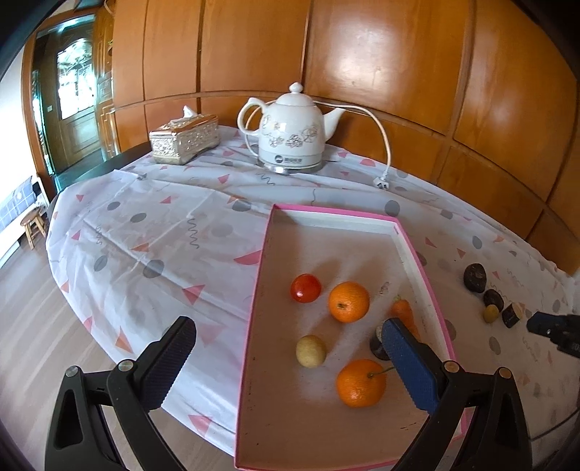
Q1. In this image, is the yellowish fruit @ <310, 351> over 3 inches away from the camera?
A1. yes

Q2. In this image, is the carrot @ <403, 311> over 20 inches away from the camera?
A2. no

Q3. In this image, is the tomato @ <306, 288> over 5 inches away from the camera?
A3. yes

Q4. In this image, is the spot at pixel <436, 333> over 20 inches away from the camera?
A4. no

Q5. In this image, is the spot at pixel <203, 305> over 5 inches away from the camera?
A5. yes

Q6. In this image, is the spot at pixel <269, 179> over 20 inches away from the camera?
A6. no

